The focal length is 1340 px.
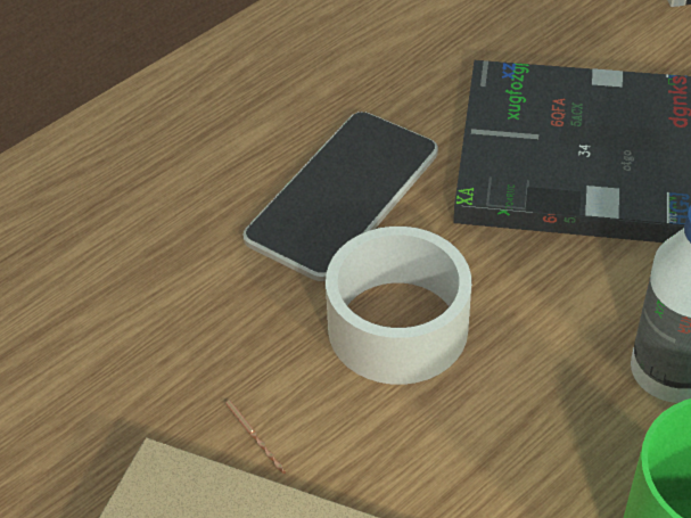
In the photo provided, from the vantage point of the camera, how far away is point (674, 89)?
3.236 ft

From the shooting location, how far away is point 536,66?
100.7cm

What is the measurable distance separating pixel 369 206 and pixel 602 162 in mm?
166

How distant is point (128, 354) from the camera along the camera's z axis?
86.2 cm

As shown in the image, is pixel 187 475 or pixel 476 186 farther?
pixel 476 186

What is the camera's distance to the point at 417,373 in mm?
836

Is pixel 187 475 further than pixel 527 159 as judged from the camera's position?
No

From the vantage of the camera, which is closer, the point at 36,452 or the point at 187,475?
the point at 187,475

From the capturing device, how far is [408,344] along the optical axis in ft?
2.661

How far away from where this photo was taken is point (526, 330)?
868 mm

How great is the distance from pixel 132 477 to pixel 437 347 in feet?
0.662

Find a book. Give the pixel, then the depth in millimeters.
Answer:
(619, 153), 945 millimeters

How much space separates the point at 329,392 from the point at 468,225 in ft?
0.553

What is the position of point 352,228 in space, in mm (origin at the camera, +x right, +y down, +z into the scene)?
(5, -21, 919)

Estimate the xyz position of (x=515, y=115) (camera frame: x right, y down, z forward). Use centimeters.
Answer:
(12.3, -10.4, 97.2)

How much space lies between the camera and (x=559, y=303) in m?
0.882

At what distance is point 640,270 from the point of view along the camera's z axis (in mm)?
899

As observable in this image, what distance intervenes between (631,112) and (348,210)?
22.0 centimetres
